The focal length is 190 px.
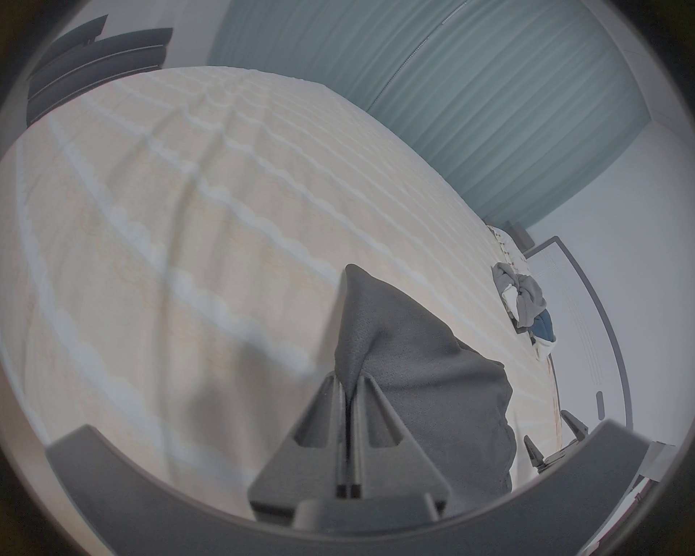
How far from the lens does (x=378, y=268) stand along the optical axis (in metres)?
0.199

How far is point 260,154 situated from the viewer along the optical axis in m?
0.184

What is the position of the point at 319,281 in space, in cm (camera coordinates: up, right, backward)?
(-0.2, -2.1, -14.9)

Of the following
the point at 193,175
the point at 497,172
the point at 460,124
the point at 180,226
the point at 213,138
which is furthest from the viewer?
the point at 497,172

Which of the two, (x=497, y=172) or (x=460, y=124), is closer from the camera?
(x=460, y=124)

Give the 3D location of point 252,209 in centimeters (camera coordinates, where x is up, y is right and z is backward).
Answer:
(5.9, -7.9, -14.5)

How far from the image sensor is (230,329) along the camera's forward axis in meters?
0.096

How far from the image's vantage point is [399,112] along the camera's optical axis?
1029 mm

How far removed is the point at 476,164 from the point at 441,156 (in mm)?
291

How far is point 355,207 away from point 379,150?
14.14 inches

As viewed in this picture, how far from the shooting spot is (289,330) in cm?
11.6

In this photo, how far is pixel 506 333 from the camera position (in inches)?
14.46

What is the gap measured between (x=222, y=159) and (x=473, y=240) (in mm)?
714

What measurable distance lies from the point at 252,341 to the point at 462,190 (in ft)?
5.751

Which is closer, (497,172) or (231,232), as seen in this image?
(231,232)

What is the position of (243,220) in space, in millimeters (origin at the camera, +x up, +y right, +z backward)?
(46, -81, -135)

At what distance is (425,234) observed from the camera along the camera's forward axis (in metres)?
0.321

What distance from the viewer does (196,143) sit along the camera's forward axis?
13.8cm

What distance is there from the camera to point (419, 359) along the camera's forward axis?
0.133 metres

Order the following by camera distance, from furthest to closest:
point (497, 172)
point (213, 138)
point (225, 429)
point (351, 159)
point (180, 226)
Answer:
1. point (497, 172)
2. point (351, 159)
3. point (213, 138)
4. point (180, 226)
5. point (225, 429)

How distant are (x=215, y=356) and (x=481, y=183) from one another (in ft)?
5.961

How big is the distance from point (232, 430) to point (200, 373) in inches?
1.34

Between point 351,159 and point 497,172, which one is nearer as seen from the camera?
point 351,159
